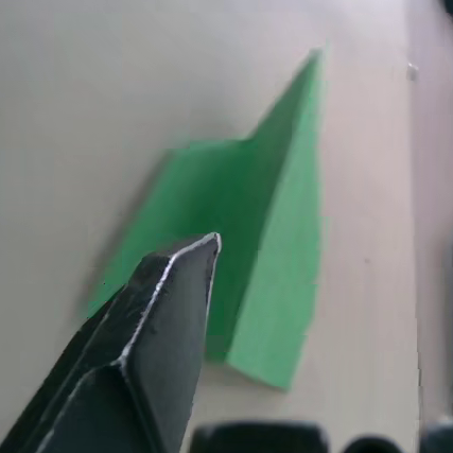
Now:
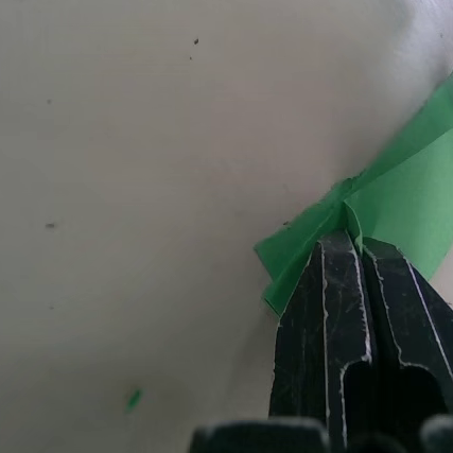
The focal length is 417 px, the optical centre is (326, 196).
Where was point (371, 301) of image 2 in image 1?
on the gripper
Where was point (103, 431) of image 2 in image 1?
out of view
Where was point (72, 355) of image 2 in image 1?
out of view
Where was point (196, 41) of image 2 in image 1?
out of view
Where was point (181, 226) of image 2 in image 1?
out of view
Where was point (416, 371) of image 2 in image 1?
on the gripper
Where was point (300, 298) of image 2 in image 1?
on the gripper
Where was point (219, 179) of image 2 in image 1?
out of view
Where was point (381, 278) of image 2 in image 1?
on the gripper
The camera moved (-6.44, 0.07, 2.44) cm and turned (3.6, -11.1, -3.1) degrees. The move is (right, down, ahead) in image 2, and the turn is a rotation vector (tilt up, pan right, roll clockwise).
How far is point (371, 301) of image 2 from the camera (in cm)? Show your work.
In image 1: it moves with the camera, so can't triangulate
Estimated depth ≈ 7.1 cm
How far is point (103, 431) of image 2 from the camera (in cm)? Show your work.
In image 1: out of view, so can't triangulate
Estimated depth ≈ 7.5 cm
